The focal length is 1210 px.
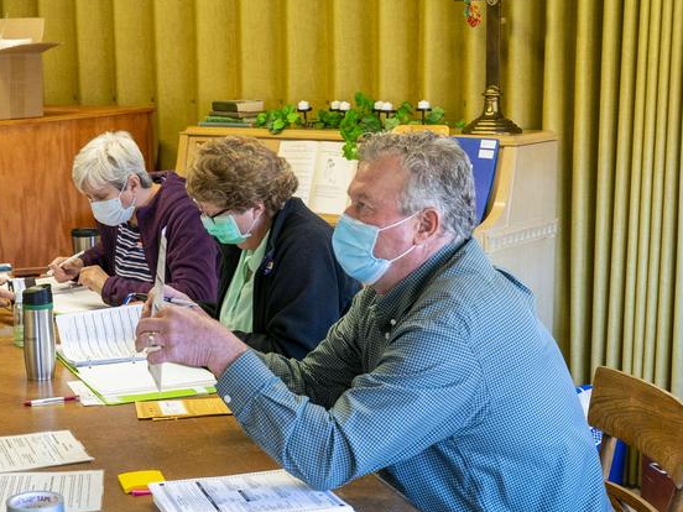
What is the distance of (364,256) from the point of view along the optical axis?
2336 mm

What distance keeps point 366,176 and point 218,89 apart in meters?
3.16

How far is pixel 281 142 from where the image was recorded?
15.7ft

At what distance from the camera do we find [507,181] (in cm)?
424

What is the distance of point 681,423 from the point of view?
244 cm

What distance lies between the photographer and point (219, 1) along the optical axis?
5.34 metres

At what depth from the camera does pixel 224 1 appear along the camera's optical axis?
17.5 ft

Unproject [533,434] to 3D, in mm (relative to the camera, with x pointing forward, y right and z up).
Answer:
(2156, 333, -313)

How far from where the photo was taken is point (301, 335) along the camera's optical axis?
2.97 m

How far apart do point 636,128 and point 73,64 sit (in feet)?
9.25

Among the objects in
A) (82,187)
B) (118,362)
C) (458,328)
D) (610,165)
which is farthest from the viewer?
(610,165)

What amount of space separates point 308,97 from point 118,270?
1.55m

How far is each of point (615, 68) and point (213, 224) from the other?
1.86 m

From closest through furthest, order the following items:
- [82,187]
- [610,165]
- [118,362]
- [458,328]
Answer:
[458,328], [118,362], [82,187], [610,165]

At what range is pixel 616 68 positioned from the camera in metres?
4.41

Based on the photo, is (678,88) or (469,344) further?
(678,88)

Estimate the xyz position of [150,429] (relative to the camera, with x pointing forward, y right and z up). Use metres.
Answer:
(2.48, -0.40, -0.36)

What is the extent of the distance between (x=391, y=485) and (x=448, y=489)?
111mm

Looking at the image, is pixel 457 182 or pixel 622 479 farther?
pixel 622 479

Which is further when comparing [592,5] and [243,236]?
[592,5]

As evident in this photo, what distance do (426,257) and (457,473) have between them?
0.41 meters

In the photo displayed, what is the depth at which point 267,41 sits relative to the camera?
5.25 m

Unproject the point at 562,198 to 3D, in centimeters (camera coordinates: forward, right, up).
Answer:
(462, 81, 21)
